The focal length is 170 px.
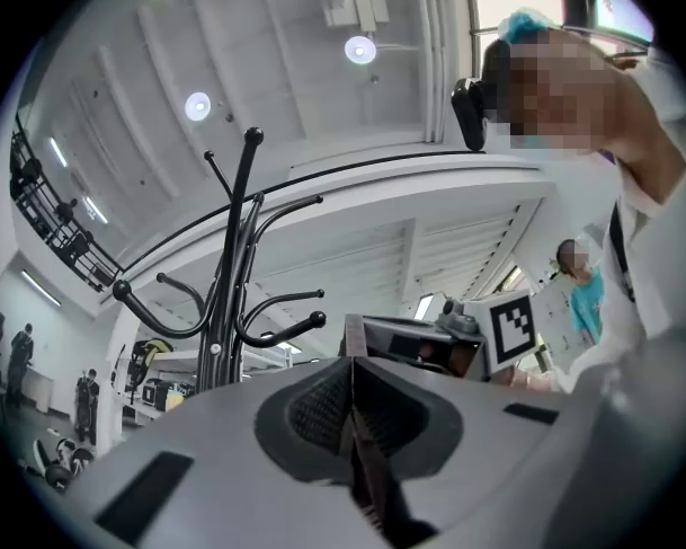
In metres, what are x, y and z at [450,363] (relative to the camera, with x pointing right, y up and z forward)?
(0.102, -0.086, 0.136)

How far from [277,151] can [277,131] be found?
446 millimetres

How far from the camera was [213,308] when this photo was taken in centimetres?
18.7

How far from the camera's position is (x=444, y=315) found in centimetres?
18.5

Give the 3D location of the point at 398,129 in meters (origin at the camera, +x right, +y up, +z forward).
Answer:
(1.136, 3.074, 2.822)

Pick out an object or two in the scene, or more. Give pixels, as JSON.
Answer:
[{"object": "cap", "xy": [354, 338]}]

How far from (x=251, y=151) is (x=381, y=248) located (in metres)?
1.917

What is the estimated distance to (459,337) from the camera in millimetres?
130

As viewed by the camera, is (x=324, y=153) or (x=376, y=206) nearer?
(x=376, y=206)

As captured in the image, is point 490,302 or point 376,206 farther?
point 376,206

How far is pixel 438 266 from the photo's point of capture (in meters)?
2.516

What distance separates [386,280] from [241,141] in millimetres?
4277

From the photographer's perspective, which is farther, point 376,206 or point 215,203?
point 215,203

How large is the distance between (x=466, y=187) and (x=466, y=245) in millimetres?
1350

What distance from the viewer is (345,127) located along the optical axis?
108.89 inches

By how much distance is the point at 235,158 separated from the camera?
3180 mm

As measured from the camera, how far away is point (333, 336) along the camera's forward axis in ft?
13.094

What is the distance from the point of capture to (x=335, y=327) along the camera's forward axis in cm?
359.6
